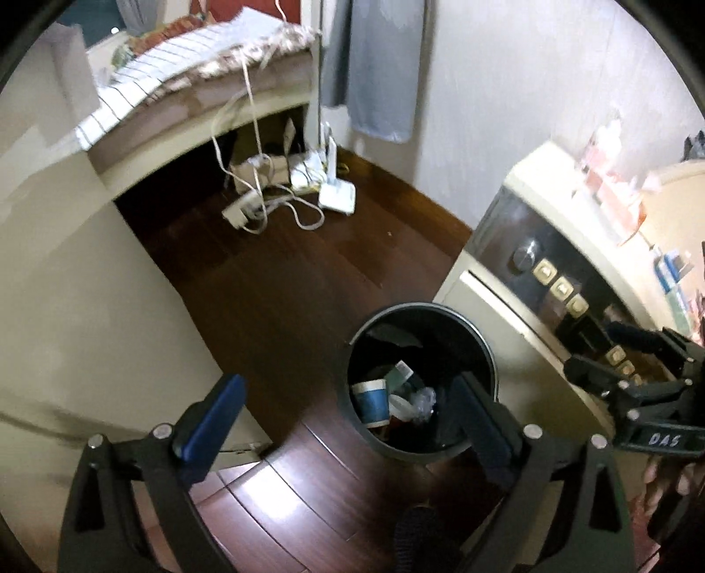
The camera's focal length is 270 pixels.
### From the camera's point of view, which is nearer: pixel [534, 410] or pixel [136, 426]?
Pixel [136, 426]

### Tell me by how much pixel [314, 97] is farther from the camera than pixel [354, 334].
Approximately 38.9cm

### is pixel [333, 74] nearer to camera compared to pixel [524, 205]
No

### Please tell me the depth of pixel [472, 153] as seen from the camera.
Approximately 56.3cm

